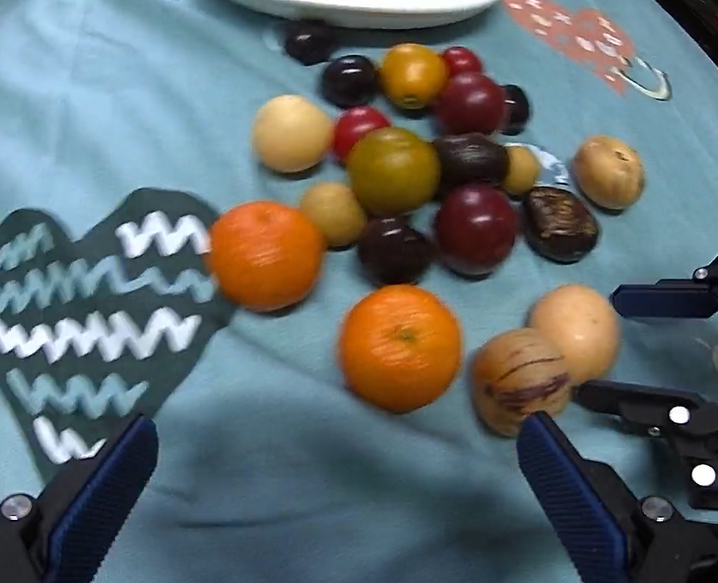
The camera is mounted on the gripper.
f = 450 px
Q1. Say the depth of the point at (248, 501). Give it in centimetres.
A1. 14.6 cm.

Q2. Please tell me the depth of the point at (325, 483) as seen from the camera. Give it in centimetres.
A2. I'd estimate 15.3 cm.

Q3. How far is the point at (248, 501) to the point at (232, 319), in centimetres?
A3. Around 7.2 cm.

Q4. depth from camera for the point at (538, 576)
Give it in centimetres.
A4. Close to 14.2 cm.

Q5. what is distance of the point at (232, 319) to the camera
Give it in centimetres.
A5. 17.4 cm from the camera.

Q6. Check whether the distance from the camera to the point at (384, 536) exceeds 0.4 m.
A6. no

